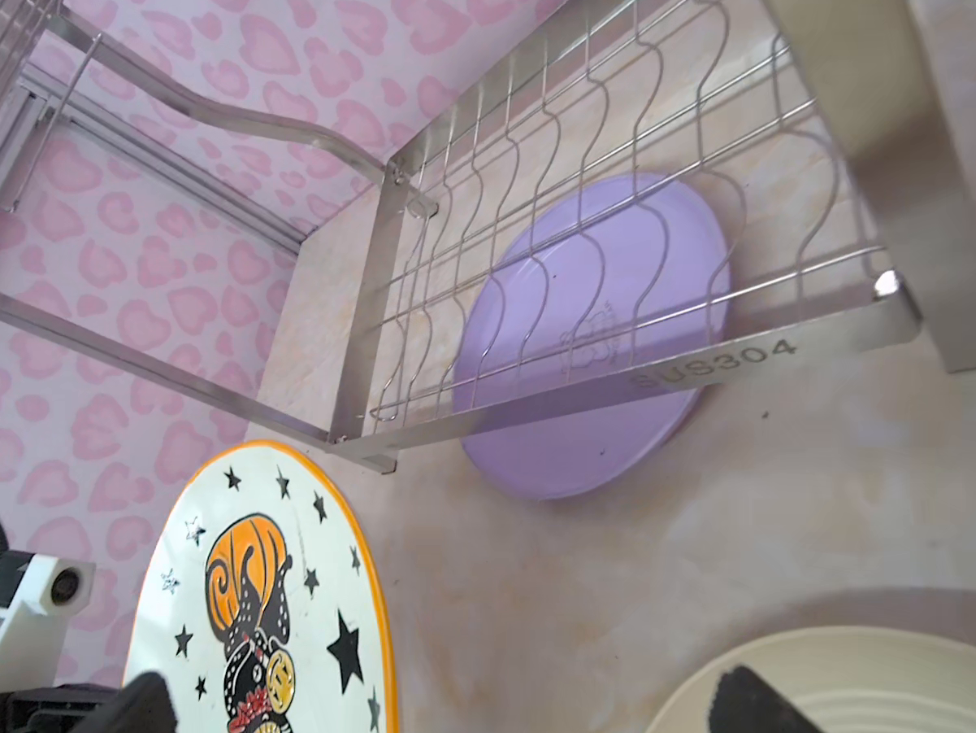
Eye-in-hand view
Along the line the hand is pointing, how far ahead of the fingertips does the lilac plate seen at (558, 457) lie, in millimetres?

About 217 mm

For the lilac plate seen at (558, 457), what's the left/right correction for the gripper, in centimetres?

Right 7.7 cm

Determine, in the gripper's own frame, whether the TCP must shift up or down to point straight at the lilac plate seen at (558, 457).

Down

